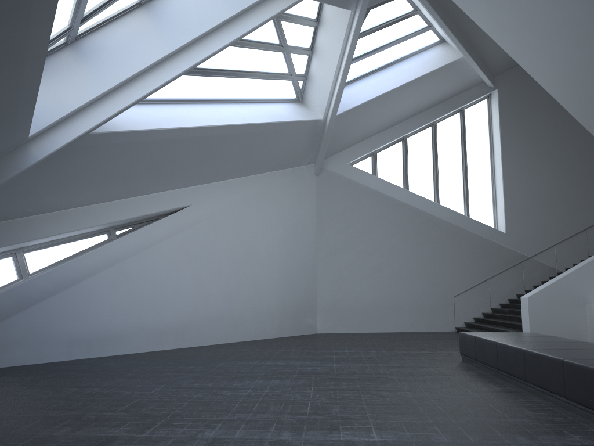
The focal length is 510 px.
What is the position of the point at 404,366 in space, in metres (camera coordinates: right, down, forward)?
(1.98, 2.64, 9.46)

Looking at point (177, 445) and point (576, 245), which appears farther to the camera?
point (576, 245)

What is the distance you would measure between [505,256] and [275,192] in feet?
31.5

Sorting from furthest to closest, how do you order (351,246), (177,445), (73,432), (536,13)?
(351,246), (536,13), (73,432), (177,445)

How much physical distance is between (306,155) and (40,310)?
10.2 meters

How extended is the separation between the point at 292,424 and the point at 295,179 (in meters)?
12.8

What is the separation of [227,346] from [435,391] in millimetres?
7122

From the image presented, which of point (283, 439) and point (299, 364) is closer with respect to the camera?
point (283, 439)

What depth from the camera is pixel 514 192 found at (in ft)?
66.6

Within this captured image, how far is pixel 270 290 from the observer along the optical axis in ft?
52.0

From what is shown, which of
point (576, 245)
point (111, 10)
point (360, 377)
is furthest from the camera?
point (576, 245)

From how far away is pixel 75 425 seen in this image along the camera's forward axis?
5.13m

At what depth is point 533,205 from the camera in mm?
20412

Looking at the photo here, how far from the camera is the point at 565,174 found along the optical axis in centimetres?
2095

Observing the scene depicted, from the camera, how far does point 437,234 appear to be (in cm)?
1932

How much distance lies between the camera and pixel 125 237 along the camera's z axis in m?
11.8

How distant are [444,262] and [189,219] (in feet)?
33.7

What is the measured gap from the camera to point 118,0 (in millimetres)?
8717

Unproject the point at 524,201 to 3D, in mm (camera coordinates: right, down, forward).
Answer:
(9005, -837, 20346)

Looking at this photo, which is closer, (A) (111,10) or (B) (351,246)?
(A) (111,10)

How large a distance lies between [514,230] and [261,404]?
1663 cm

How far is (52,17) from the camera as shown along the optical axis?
4.96 meters

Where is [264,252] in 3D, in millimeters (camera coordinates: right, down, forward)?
(-986, 915, 15763)
